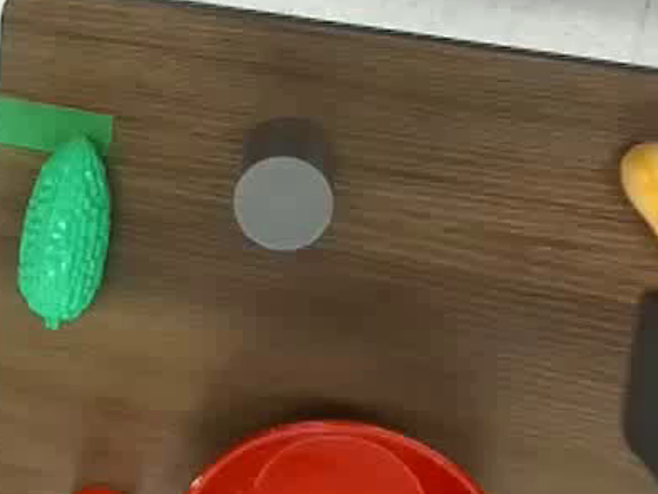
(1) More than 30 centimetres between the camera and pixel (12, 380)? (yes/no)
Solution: yes
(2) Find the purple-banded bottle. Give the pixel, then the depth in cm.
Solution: not found
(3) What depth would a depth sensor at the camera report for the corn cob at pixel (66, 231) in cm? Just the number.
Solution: 54.6
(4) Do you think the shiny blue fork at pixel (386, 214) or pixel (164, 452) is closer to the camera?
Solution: no shiny blue fork visible
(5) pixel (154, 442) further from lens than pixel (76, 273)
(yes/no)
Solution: yes
